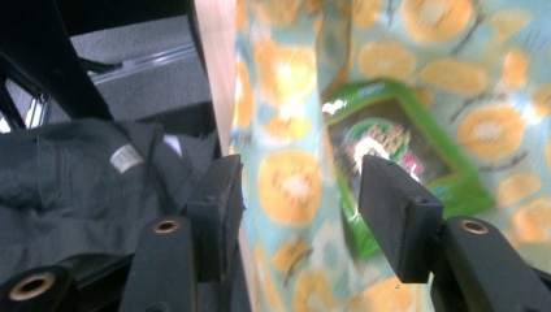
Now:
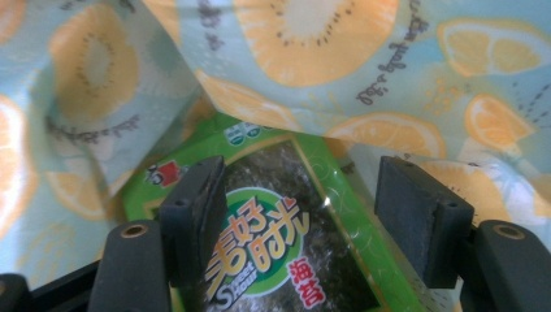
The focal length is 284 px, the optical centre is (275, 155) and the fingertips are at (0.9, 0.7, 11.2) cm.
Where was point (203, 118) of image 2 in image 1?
[343, 85]
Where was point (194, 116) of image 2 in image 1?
[336, 81]
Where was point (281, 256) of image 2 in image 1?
[395, 151]
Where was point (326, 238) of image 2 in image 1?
[422, 143]
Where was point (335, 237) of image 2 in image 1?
[427, 143]
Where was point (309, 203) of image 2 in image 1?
[410, 125]
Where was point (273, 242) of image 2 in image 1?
[390, 144]
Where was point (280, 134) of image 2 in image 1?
[390, 93]
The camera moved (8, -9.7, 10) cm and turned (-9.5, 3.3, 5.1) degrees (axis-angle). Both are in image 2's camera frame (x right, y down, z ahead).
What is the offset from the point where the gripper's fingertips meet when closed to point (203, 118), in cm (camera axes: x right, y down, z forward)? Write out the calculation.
Same point in image 1: (343, 85)
Lens distortion: small
Without the rotation = (343, 85) rotated by (9.5, -3.3, -5.1) degrees = (320, 28)
Parallax in x = 320 - 203 = 117 px
Pixels from centre = 320 - 275 = 45 px
Depth = (focal length · move right - pixels from centre · move ahead) / parallax = (284 · 8 - 45 · 10) / 117 = (2272 - 450) / 117 = 1822 / 117 = 15.6 cm
Right of the camera = (x - centre x) · depth / focal length = (203 - 275) · 15.6 / 284 = -4.0 cm
Down from the camera = (y - centre y) · depth / focal length = (118 - 155) · 15.6 / 284 = -2.0 cm
From the fingertips = (right, down, depth) - fingertips = (-4.0, -2.0, 15.6) - (0.9, 0.7, 11.2) = (-4.9, -2.7, 4.4) cm
Between the fingers? no
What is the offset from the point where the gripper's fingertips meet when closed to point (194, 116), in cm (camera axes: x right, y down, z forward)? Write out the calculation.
Same point in image 1: (336, 81)
Lens distortion: small
Without the rotation = (336, 81) rotated by (9.5, -3.3, -5.1) degrees = (313, 24)
Parallax in x = 313 - 194 = 119 px
Pixels from centre = 313 - 275 = 38 px
Depth = (focal length · move right - pixels from centre · move ahead) / parallax = (284 · 8 - 38 · 10) / 119 = (2272 - 380) / 119 = 1892 / 119 = 15.9 cm
Right of the camera = (x - centre x) · depth / focal length = (194 - 275) · 15.9 / 284 = -4.5 cm
Down from the camera = (y - centre y) · depth / focal length = (116 - 155) · 15.9 / 284 = -2.2 cm
From the fingertips = (right, down, depth) - fingertips = (-4.5, -2.2, 15.9) - (0.9, 0.7, 11.2) = (-5.4, -2.9, 4.7) cm
Between the fingers? no
